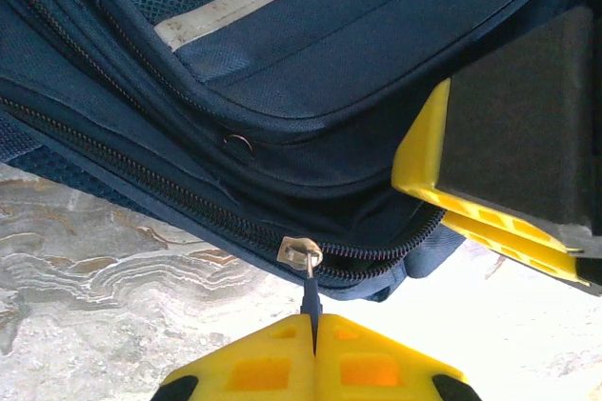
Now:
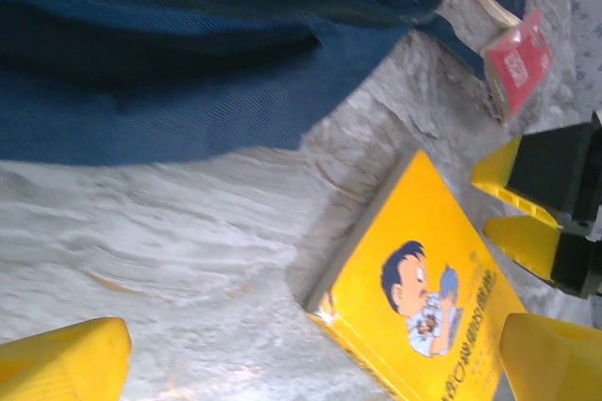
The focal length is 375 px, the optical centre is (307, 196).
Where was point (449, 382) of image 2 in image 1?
out of view
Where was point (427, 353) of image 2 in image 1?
out of view
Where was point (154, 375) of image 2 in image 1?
out of view
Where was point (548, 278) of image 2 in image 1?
out of view
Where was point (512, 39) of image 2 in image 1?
out of view
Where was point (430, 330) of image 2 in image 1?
out of view
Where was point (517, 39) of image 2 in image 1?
out of view
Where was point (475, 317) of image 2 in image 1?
out of view
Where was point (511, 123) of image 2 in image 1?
out of view
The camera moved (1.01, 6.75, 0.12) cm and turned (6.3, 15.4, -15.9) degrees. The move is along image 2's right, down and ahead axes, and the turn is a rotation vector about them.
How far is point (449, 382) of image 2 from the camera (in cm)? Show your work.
In image 1: out of view, so can't triangulate
Depth ≈ 27.9 cm
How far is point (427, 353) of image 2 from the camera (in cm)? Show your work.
In image 1: out of view, so can't triangulate
Depth ≈ 26.5 cm
